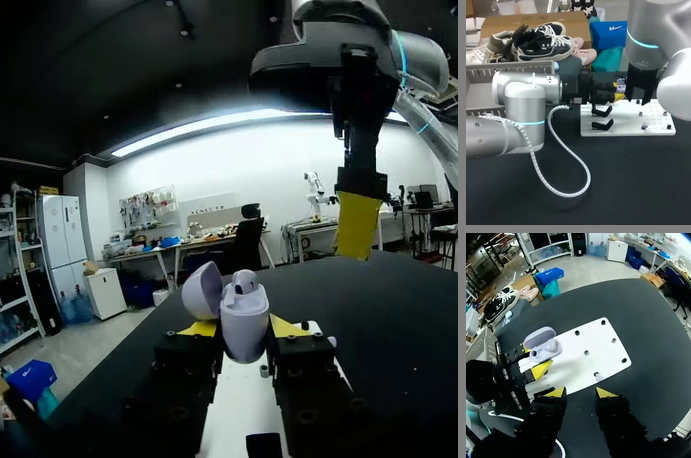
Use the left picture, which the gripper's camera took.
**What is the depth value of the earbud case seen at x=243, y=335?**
3.1 inches.

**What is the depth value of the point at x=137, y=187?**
131.0 inches.

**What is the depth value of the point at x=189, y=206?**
124.9 inches.

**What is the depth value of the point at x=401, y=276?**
12.3 inches.

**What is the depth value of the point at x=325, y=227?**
82.3 inches.

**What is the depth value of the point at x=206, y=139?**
123.8 inches.

